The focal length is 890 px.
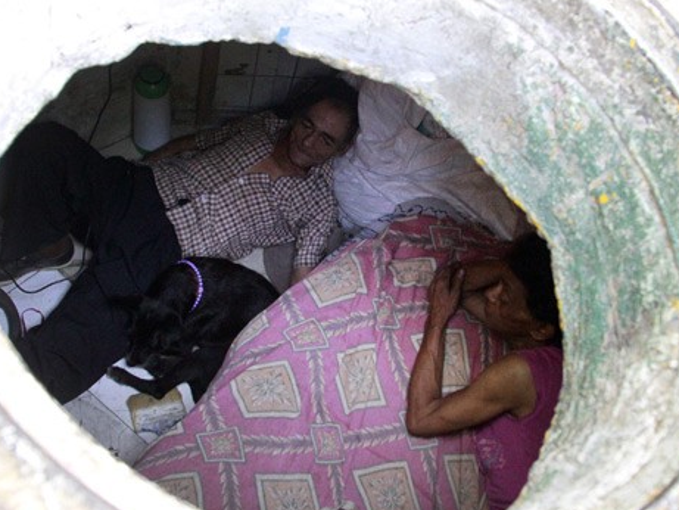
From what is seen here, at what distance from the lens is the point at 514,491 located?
2.81m

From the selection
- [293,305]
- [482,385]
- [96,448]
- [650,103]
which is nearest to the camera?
[96,448]

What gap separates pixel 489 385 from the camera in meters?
2.77

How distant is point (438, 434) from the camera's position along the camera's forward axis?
3007 millimetres

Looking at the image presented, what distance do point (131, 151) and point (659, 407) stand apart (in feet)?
9.09

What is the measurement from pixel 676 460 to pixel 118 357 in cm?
234

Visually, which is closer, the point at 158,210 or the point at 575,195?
the point at 575,195

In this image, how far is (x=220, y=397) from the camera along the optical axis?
10.6 ft

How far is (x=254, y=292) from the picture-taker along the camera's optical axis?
11.8ft

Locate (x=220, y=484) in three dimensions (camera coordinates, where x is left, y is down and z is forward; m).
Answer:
(0.41, 0.78, 3.04)

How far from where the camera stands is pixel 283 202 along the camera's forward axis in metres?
3.67

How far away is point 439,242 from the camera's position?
359 centimetres

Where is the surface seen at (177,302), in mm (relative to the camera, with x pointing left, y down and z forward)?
(632, 187, 3475)

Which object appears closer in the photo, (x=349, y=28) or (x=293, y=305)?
(x=349, y=28)

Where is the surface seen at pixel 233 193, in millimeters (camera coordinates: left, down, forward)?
(428, -247, 3601)

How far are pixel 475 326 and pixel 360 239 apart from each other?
0.65 m

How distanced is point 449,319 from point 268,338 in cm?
68

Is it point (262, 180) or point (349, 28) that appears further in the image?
point (262, 180)

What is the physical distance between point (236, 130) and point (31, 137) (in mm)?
864

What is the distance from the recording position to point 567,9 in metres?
2.00

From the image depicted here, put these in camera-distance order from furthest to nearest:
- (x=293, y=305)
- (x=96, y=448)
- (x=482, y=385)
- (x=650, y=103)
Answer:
1. (x=293, y=305)
2. (x=482, y=385)
3. (x=650, y=103)
4. (x=96, y=448)

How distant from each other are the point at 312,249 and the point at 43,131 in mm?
1147

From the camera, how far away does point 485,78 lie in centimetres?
224
